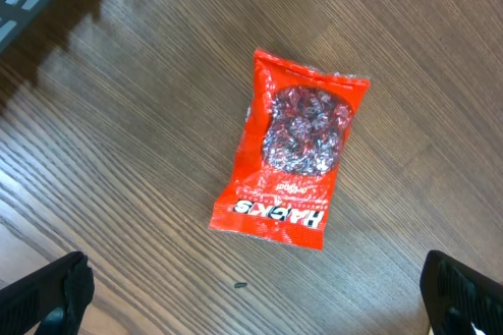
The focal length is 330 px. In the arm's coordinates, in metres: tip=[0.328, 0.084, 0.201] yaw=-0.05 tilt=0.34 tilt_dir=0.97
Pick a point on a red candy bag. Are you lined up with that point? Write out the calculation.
Red candy bag: pixel (271, 207)
Spot straight below the gripper: (213, 150)
Offset right in the picture ~ 0.050 m
Offset up in the picture ~ -0.049 m
Picture right, in the arm's axes = (cos(yaw), sin(yaw)) = (cos(-0.05), sin(-0.05)) = (0.999, -0.050)
Picture up, in the arm's axes = (-sin(yaw), cos(yaw)) = (0.050, 0.999)
Move = offset right * picture right + offset up * picture up = 0.050 * (0.999, -0.050) + (-0.049) * (0.050, 0.999) = (0.048, -0.051) m
Target = tip + move = (0.328, 0.084) + (0.048, -0.051) = (0.376, 0.033) m
Length of the move = sqrt(0.048**2 + (-0.051)**2) = 0.070 m
Lined up (within 0.02 m)? 0.070 >= 0.02, so no
